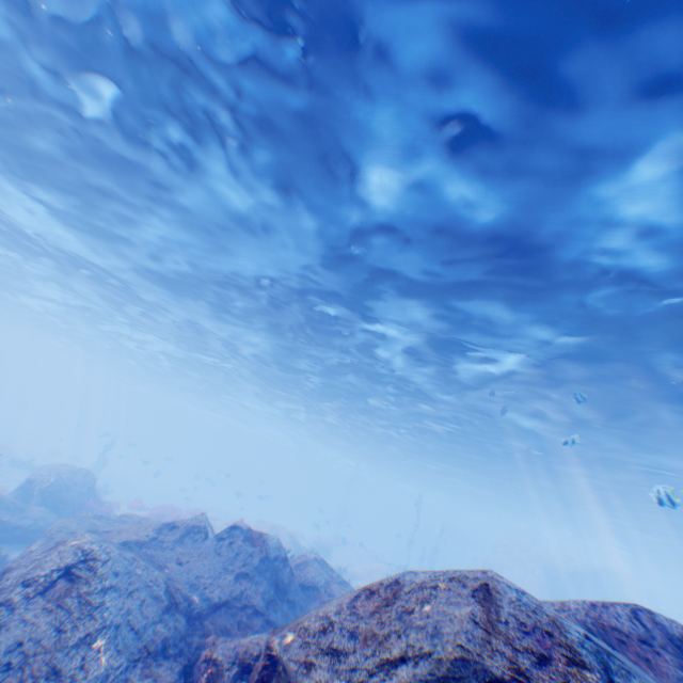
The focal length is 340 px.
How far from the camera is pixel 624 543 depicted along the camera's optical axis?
128 feet

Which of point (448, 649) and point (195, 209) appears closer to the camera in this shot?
point (448, 649)

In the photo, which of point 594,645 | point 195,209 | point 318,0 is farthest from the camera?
point 195,209

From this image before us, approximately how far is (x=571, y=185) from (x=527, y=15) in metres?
3.22

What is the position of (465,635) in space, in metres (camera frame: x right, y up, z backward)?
(1.07, -2.53, -2.94)

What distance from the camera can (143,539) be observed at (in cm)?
830

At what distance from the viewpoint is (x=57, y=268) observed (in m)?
22.4

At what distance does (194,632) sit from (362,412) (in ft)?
74.9

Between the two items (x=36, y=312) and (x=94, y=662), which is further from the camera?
(x=36, y=312)

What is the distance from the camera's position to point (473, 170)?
7.52m

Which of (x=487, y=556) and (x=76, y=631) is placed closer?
(x=76, y=631)

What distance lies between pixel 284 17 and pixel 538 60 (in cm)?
451

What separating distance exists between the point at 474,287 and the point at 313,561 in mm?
9955

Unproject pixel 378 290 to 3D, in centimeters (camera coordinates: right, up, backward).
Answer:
(136, 187, -1260)

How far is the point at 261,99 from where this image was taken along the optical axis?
25.4ft

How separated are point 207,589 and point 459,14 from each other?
38.4ft

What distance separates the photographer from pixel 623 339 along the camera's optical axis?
10539 millimetres

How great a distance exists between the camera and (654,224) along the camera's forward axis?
7234mm

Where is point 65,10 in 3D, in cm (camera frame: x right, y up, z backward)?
(-603, 725, -747)

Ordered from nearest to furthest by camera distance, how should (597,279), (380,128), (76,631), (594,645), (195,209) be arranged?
(594,645) → (76,631) → (380,128) → (597,279) → (195,209)

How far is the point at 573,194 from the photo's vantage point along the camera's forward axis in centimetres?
726

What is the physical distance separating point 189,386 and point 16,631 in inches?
1730

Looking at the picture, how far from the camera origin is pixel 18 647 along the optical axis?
4.80 meters
